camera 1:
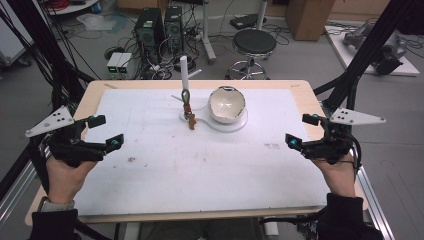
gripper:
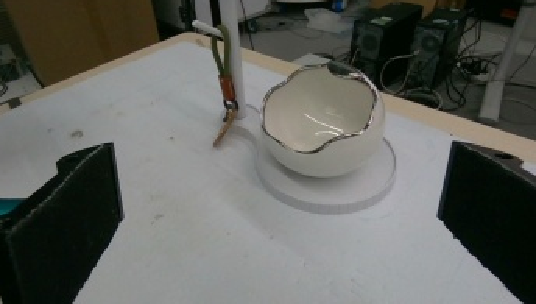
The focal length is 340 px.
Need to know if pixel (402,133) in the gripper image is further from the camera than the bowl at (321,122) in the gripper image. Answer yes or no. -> Yes
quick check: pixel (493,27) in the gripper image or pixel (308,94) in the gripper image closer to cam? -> Pixel (308,94) in the gripper image
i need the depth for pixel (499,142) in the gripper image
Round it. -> Roughly 0.46m
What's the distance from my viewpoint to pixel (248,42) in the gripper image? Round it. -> Roughly 2.56m
